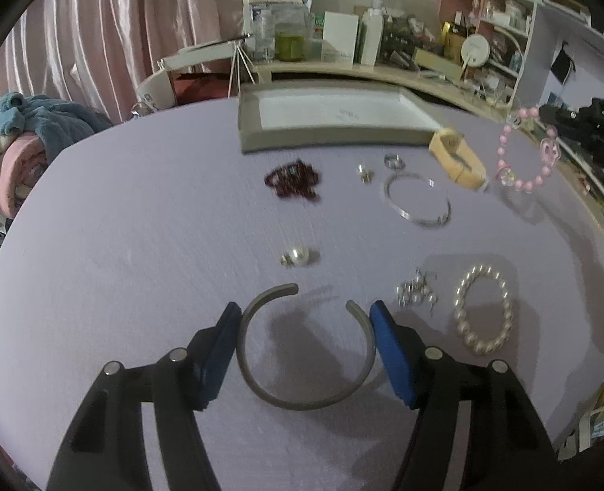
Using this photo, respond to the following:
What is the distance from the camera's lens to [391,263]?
0.546ft

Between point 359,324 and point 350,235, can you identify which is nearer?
point 359,324

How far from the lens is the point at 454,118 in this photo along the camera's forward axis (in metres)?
0.372

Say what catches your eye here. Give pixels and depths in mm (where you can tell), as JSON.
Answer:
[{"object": "thin silver bangle", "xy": [417, 203]}, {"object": "shallow grey tray", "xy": [332, 135], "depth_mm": 244}, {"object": "grey open cuff bangle", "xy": [308, 388]}, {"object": "dark red bead bracelet", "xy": [294, 181]}, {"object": "white pearl bracelet", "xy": [485, 309]}, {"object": "yellow strap", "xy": [459, 163]}]

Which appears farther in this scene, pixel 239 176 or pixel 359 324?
pixel 239 176

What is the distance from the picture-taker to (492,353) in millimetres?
121

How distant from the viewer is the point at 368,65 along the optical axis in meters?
0.652

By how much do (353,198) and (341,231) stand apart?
0.134 ft

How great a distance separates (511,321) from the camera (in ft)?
0.428

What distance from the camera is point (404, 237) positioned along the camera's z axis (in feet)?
0.594

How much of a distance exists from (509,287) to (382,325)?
0.505 feet

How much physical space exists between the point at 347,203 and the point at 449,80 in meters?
0.963

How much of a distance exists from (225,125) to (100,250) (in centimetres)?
22.1

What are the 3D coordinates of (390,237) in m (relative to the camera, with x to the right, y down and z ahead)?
(0.068, -0.006, 0.180)

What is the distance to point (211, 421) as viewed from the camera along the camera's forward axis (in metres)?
0.102

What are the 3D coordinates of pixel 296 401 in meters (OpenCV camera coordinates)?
(-0.003, 0.083, 0.112)

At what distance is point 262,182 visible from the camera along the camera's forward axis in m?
0.215

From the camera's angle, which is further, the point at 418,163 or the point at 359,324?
the point at 418,163
